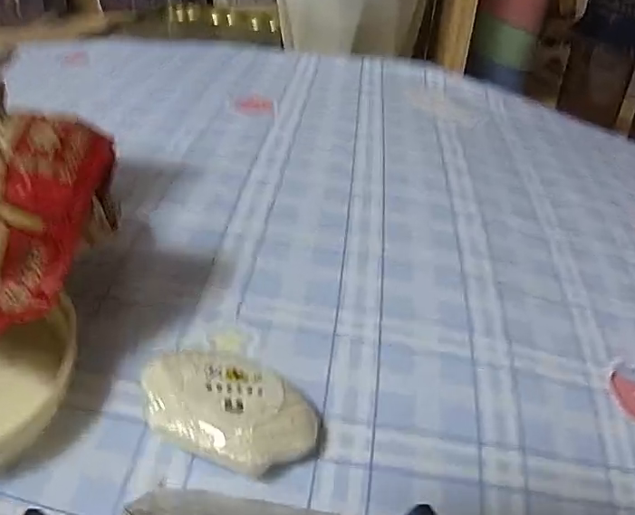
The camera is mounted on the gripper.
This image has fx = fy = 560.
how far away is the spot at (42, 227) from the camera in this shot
14.3 cm
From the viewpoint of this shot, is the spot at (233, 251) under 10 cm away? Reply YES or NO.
NO
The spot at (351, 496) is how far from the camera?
14.7 cm
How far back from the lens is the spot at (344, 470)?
15.3 cm
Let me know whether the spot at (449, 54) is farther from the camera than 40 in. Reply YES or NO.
NO
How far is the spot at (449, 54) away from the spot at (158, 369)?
39.9 cm
